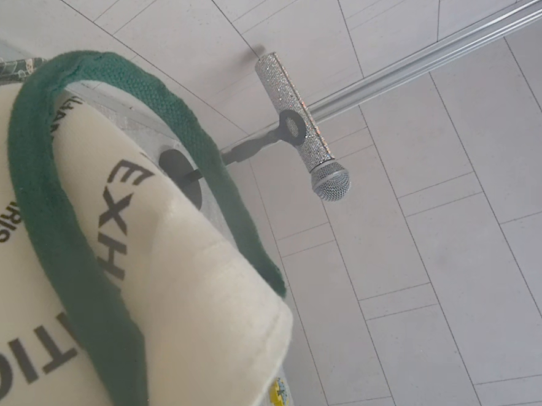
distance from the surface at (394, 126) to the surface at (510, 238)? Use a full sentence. The actual distance between the surface at (394, 126) and the surface at (510, 238) is close to 26.2 cm.
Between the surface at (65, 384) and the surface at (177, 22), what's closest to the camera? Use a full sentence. Weighing the surface at (65, 384) against the surface at (177, 22) for camera distance, the nearer is the surface at (65, 384).
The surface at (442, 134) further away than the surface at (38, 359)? yes
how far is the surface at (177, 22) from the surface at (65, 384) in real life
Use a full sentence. The surface at (177, 22) lies at a distance from the surface at (65, 384) of about 49.9 cm.
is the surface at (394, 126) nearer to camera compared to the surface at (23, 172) no
